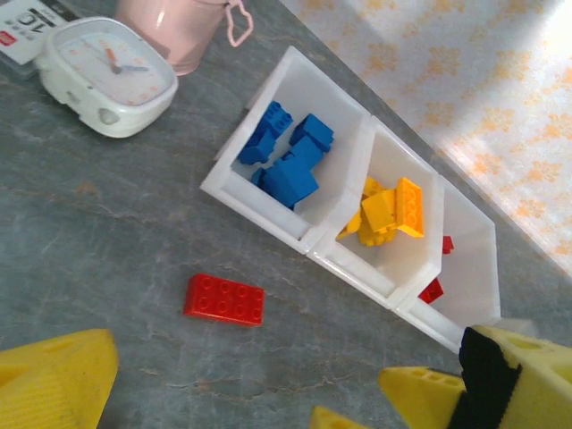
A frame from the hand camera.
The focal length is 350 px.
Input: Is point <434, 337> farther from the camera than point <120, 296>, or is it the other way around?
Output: Point <434, 337>.
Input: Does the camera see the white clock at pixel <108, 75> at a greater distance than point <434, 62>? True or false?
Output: False.
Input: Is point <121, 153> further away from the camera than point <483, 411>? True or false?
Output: True.
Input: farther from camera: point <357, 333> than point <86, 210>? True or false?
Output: True.
